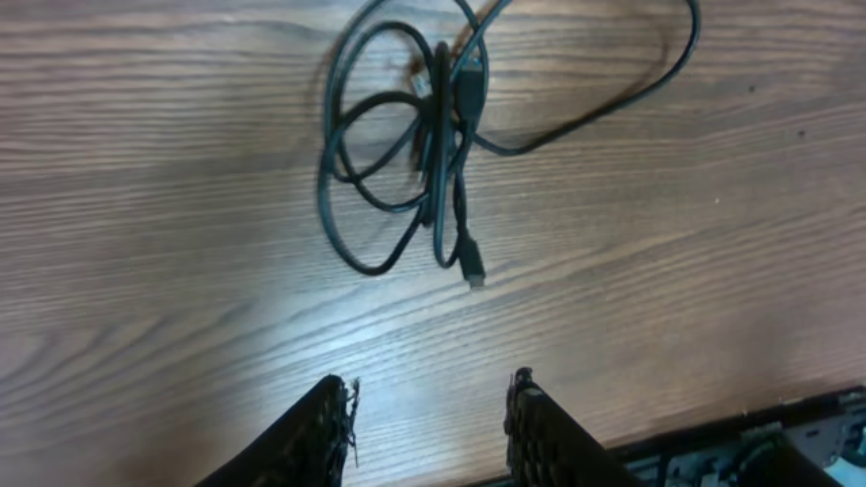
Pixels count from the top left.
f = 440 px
**Question:** How much lateral travel brings the tool tip in line with the black connector located at (470, 254), in mm?
**Answer:** 24 to the right

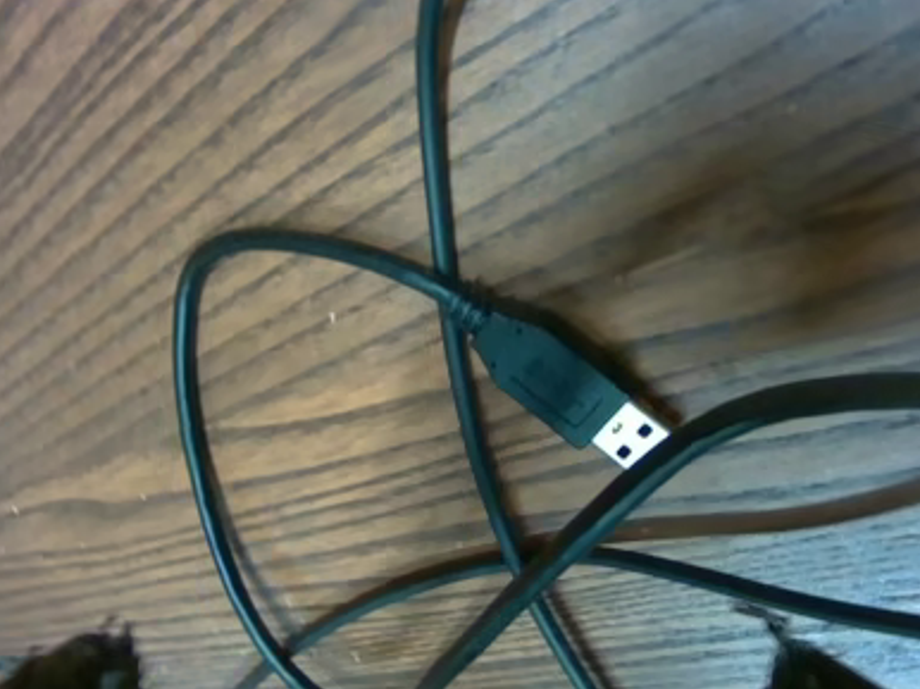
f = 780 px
**Question:** How much lateral travel brings the tool tip in line with the connector located at (554, 377), in mm?
**Answer:** 18 to the right

